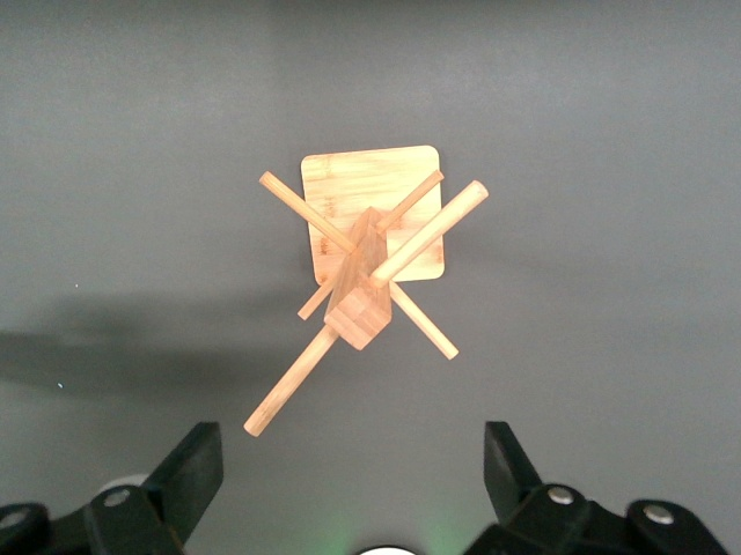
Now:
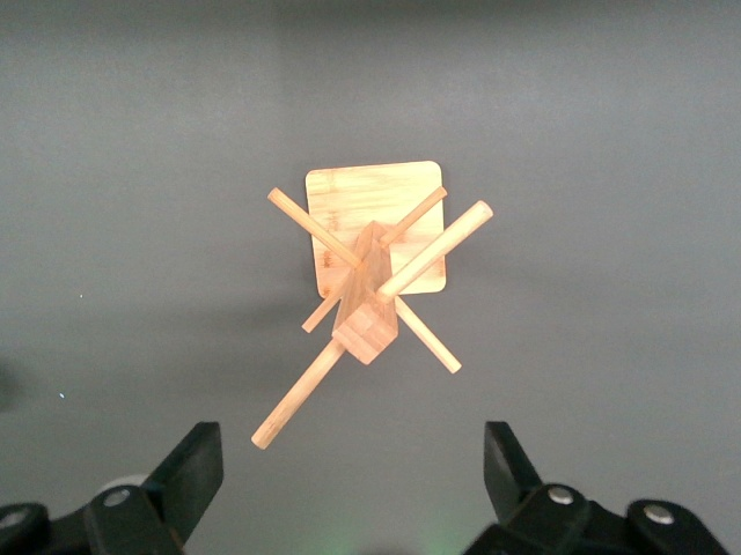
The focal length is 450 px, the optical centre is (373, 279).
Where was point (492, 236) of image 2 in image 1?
[491, 222]
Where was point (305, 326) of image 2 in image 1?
[301, 313]
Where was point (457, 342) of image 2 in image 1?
[456, 330]
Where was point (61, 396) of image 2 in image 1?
[59, 387]
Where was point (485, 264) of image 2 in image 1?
[484, 250]
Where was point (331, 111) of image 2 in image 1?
[326, 95]
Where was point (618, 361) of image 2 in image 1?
[618, 347]
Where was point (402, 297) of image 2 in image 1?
[399, 284]
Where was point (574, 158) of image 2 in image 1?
[574, 142]
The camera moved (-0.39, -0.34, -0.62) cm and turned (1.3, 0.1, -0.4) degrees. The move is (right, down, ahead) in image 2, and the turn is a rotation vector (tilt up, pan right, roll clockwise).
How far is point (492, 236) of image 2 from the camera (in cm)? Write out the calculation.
Match in image 1: (491, 222)
Lens distortion: small
Corrected for the turn = (491, 222) rotated by (-1.3, -0.1, 0.4) degrees = (490, 233)
Shift in y = 233 - 236 = -3 px, too small to triangulate
Estimated depth: about 56.1 cm
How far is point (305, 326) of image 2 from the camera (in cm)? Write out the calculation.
Match in image 1: (301, 313)
Lens distortion: small
Corrected for the turn = (301, 313) rotated by (-1.3, -0.1, 0.4) degrees = (300, 323)
Shift in x = 300 - 305 = -5 px, too small to triangulate
Estimated depth: about 41.3 cm
